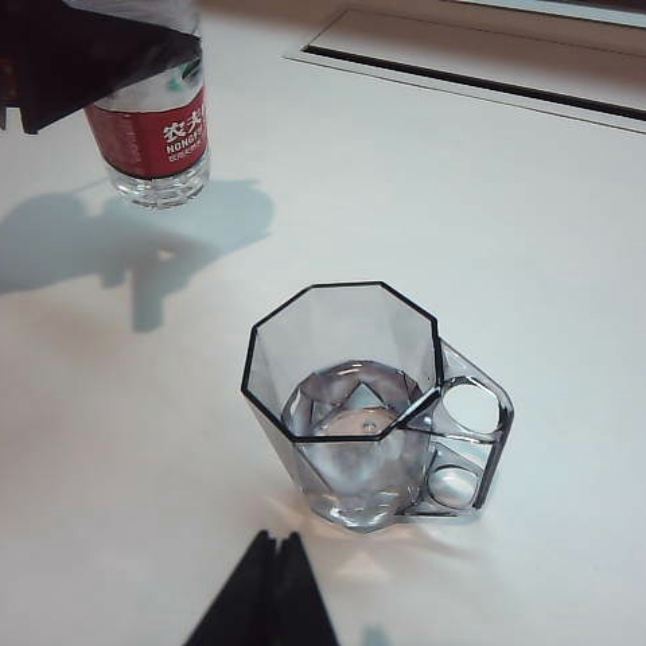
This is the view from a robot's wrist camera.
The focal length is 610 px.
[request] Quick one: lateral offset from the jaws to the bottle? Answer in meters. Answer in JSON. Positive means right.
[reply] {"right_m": -0.093}
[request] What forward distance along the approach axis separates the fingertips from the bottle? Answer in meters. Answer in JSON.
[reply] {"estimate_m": 0.256}
